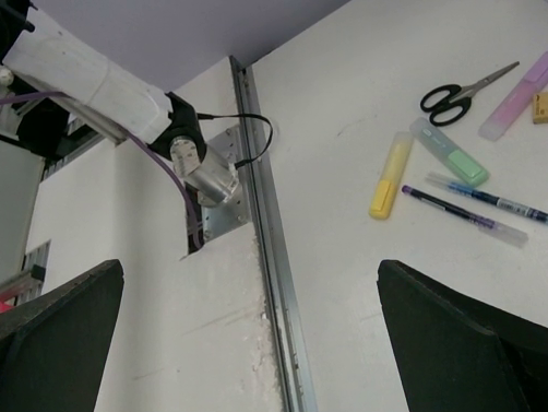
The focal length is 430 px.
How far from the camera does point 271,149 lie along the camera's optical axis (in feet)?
2.221

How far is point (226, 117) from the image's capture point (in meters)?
0.752

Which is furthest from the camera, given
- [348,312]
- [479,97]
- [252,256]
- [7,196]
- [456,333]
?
[7,196]

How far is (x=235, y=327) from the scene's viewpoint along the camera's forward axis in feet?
1.832

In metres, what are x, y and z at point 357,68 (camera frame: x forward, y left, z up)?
(0.656, -0.126, 0.209)

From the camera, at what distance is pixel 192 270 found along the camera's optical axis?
25.47 inches

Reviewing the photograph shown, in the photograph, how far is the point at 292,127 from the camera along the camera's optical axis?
674 millimetres

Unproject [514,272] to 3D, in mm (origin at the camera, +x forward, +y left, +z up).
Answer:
(420, -231, -64)

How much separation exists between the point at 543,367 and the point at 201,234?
2.039 feet

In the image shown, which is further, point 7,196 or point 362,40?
point 7,196

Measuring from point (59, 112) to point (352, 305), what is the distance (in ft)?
5.132

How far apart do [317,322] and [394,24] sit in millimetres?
457

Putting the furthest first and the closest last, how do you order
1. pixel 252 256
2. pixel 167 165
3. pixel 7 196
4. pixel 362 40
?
pixel 7 196
pixel 167 165
pixel 362 40
pixel 252 256

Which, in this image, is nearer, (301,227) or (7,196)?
(301,227)

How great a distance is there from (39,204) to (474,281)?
3.179 feet

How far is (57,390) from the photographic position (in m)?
0.098

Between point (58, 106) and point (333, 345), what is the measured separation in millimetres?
1553

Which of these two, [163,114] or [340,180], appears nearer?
[163,114]

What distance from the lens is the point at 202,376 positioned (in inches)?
21.71

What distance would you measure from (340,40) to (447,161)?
0.314 meters

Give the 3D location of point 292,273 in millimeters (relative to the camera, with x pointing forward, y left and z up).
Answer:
(554, -23, -87)

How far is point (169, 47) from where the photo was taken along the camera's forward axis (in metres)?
0.811

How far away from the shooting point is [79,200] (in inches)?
36.30
